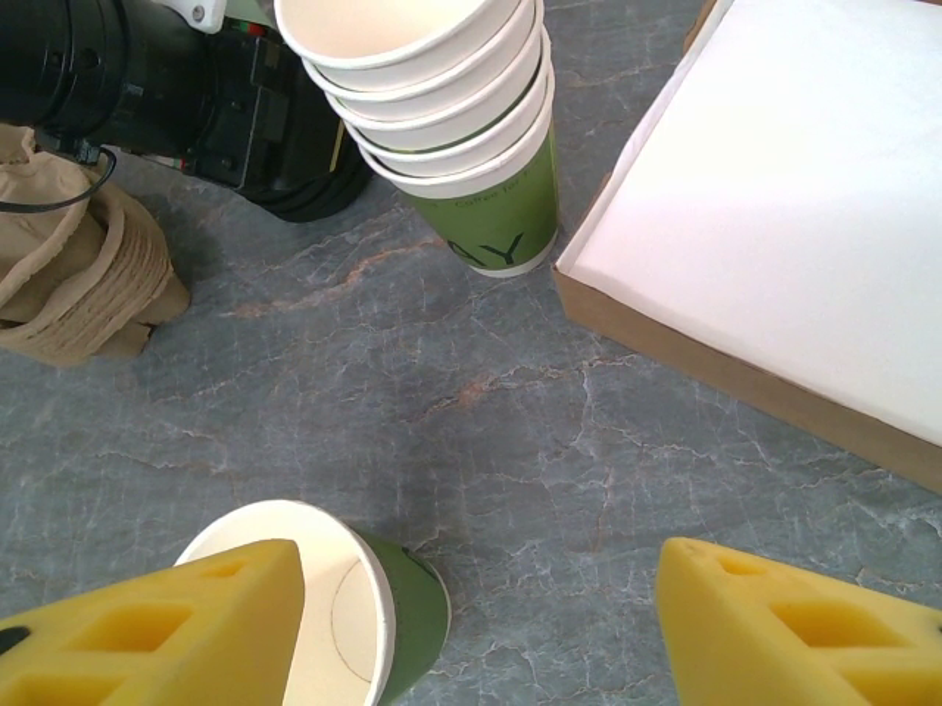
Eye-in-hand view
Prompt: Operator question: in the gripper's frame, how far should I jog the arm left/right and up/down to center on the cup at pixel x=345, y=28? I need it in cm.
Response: left: 4.6 centimeters; up: 8.6 centimeters

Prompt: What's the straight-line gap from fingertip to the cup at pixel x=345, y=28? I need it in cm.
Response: 18.6 centimeters

